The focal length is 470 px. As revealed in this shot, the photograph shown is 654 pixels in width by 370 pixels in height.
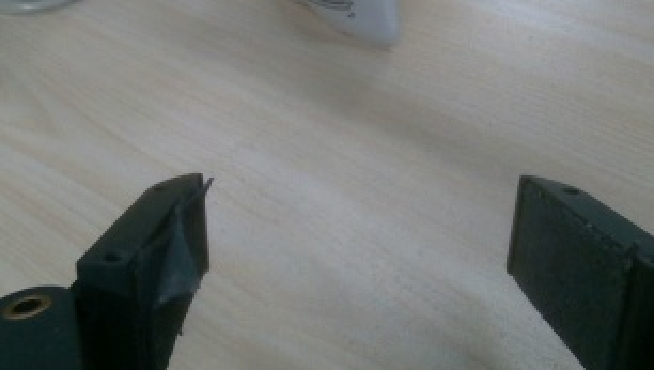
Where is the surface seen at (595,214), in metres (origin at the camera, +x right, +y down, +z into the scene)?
(0.045, 0.005, 0.079)

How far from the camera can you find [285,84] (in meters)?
0.17

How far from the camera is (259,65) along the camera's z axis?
17.9cm

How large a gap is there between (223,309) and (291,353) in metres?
0.02

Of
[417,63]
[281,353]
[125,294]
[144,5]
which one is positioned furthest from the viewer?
[144,5]

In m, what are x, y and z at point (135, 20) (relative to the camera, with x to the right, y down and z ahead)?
(-0.084, -0.072, 0.198)

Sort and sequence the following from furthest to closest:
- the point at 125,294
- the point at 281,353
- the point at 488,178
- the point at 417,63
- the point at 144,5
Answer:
the point at 144,5
the point at 417,63
the point at 488,178
the point at 281,353
the point at 125,294

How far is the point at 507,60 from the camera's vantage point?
0.556 feet

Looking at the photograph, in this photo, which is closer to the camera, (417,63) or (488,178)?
(488,178)

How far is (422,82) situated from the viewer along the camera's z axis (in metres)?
0.17

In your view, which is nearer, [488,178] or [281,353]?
[281,353]

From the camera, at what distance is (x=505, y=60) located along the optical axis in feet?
0.56

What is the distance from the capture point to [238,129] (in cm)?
16.6

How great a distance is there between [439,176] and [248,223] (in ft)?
0.20

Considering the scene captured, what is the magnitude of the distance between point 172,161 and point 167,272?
0.319ft

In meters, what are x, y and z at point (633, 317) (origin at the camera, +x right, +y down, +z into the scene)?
(0.044, 0.019, 0.068)

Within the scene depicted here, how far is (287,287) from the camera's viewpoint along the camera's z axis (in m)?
0.14

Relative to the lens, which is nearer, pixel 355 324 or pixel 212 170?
pixel 355 324

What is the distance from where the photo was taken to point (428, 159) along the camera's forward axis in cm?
15.3

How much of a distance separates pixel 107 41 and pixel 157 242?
16.0 cm

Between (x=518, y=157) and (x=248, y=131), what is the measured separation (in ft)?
0.30

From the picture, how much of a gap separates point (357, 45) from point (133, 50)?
3.68 inches

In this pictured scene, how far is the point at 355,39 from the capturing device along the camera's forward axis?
7.15 inches
